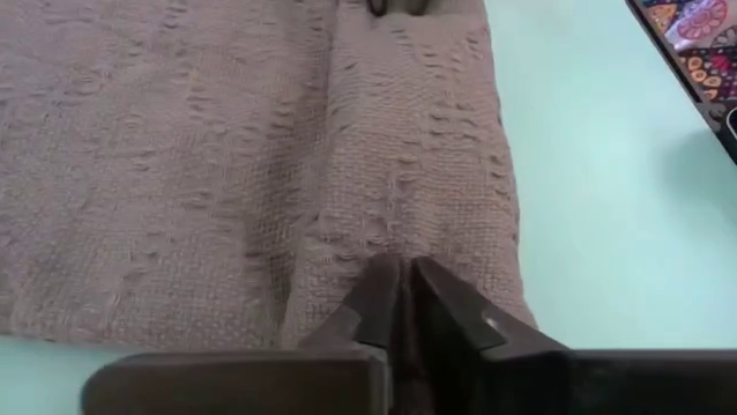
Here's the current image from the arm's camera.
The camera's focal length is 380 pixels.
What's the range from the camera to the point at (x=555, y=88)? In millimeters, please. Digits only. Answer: 209
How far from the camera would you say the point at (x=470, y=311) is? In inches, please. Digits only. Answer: 2.8
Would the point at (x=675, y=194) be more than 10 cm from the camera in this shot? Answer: Yes
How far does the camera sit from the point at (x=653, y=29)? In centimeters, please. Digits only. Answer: 26.3
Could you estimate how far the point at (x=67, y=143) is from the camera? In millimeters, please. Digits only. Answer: 129
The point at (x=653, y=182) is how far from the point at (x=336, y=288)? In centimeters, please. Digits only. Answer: 18.1
